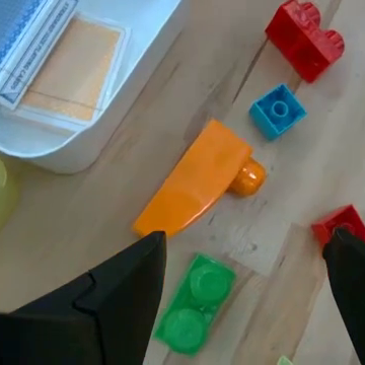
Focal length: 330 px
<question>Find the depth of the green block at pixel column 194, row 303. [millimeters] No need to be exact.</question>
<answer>210</answer>
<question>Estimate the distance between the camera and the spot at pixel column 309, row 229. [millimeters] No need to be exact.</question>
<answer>256</answer>
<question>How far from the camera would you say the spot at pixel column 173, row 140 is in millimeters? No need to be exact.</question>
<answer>262</answer>
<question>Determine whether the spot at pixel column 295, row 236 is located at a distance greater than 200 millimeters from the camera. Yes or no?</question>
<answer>yes</answer>
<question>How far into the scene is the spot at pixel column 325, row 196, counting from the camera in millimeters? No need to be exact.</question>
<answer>263</answer>
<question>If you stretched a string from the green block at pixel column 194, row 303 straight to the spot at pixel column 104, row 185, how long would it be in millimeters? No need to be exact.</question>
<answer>108</answer>
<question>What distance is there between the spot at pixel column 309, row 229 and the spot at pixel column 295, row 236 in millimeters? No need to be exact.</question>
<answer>14</answer>
